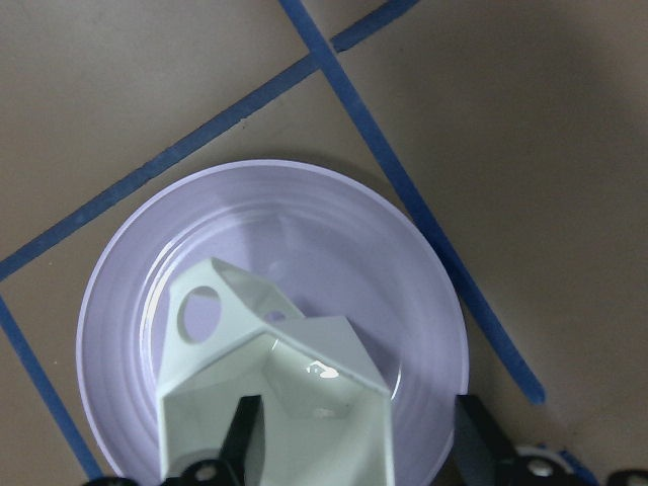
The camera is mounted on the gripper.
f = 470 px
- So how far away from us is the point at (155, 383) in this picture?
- Close to 260 mm.
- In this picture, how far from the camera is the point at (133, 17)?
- About 260 mm from the camera.
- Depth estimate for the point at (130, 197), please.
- Depth: 264 mm.
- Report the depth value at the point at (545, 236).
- 238 mm.
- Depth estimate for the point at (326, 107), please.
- The depth is 249 mm.
